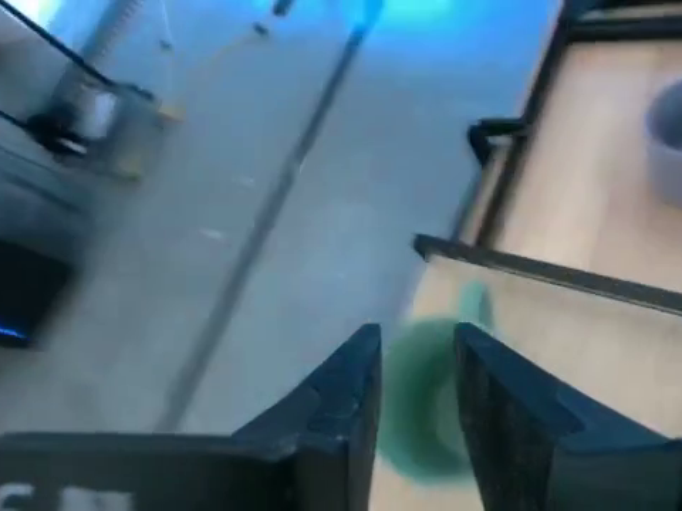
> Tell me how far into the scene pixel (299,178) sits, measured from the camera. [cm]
Somewhere near 184.8 centimetres.
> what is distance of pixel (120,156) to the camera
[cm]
Around 263.3 centimetres.
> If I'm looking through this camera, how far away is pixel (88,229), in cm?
250.1 centimetres, roughly.
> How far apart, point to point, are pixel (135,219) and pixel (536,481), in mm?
Somewhere around 2482 millimetres.
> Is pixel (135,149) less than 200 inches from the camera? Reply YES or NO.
YES
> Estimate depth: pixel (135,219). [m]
That's 2.312 metres.
